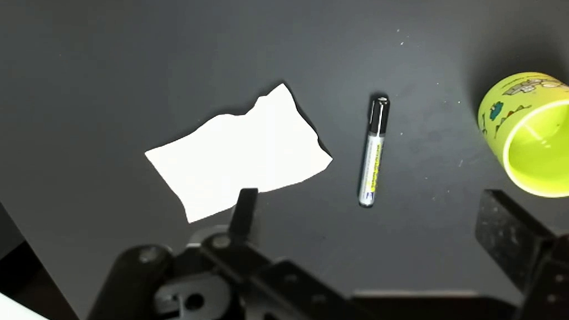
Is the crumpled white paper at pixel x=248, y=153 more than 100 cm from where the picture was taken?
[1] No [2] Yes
1

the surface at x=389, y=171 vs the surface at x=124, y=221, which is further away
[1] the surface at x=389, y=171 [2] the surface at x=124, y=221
2

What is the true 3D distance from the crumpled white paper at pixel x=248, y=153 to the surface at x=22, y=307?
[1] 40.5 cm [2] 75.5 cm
2

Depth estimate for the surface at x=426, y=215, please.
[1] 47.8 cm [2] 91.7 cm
1

